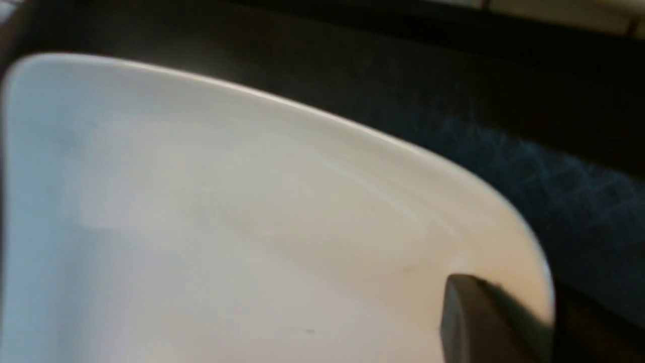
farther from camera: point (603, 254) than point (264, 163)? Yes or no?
No
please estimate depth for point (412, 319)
0.162 m
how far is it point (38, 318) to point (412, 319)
0.182 m
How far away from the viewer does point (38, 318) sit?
0.222 m
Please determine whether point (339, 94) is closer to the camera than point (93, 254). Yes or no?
Yes
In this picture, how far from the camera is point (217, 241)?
0.193 m
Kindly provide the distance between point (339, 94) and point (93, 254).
0.138 m
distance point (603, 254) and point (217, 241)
0.142 m
